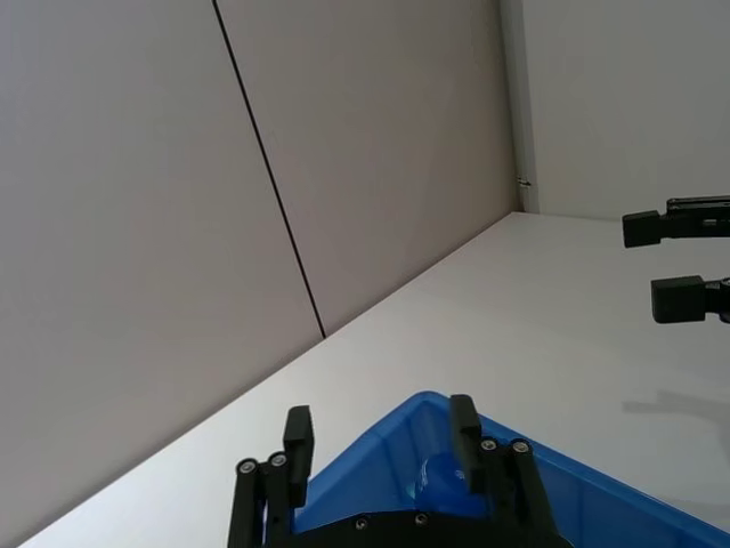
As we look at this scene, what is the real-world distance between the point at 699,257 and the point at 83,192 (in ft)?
2.103

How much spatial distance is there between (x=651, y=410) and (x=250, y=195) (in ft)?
1.330

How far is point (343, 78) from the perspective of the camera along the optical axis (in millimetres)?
512

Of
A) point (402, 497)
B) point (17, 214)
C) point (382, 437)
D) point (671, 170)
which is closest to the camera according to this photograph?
point (382, 437)

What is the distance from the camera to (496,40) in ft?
2.207

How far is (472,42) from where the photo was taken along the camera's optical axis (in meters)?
0.642

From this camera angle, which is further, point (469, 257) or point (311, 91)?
point (469, 257)

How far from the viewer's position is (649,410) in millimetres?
345

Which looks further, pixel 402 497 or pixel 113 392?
pixel 113 392

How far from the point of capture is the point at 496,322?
50.0 centimetres

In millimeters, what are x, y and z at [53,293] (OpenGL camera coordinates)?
(-255, -22, -362)

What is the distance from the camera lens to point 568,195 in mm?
697

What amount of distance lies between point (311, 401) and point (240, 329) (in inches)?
4.33

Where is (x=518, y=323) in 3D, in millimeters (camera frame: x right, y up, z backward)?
(165, -61, -489)

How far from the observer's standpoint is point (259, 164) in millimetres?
464

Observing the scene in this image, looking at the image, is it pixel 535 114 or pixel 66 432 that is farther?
pixel 535 114

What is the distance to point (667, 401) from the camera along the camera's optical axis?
1.144 feet

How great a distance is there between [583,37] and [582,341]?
0.409 meters

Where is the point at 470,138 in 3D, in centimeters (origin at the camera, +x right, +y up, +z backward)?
(15.7, 19.4, -67.9)

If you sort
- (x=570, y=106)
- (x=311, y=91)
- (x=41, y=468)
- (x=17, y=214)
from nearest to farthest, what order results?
(x=17, y=214) < (x=41, y=468) < (x=311, y=91) < (x=570, y=106)

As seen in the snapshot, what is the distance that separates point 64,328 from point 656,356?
510mm

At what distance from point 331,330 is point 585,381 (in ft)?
0.973

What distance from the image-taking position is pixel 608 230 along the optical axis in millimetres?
639
